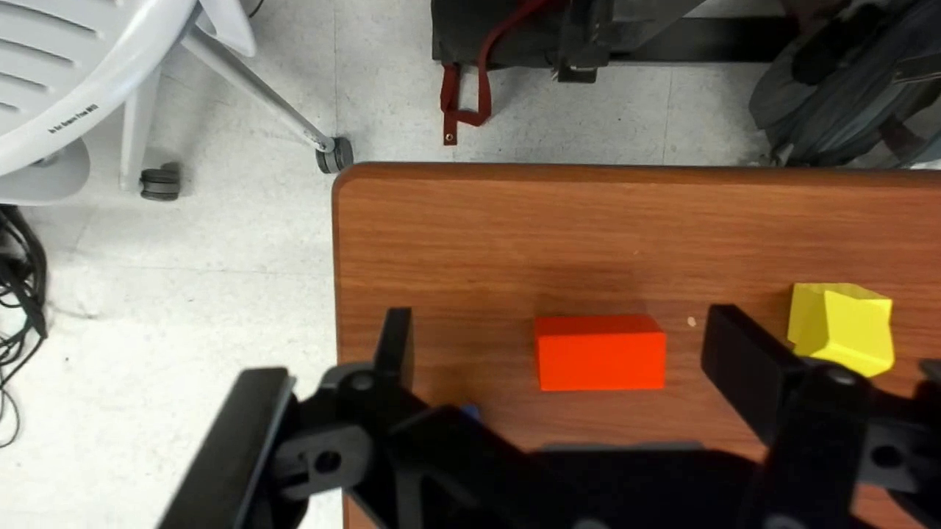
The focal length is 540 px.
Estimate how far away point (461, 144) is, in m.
1.015
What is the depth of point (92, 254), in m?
1.086
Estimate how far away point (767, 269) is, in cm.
27.4
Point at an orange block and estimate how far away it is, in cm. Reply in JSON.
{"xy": [599, 351], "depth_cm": 25.7}
